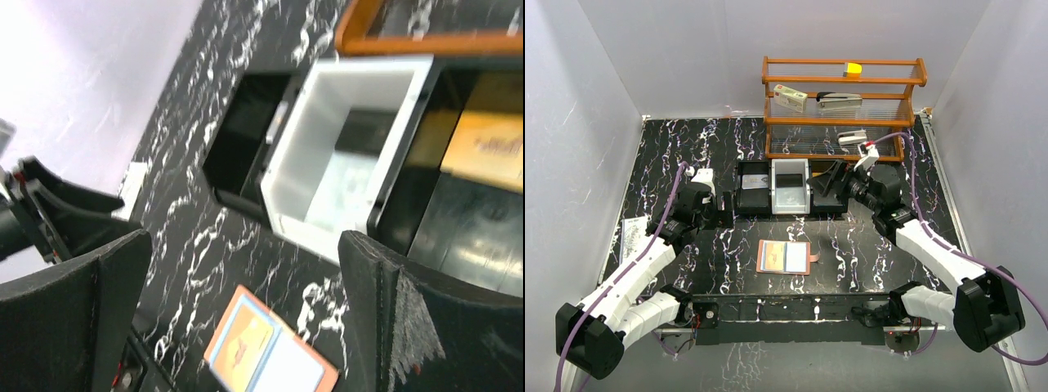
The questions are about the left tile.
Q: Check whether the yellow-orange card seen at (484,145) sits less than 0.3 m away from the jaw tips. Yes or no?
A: Yes.
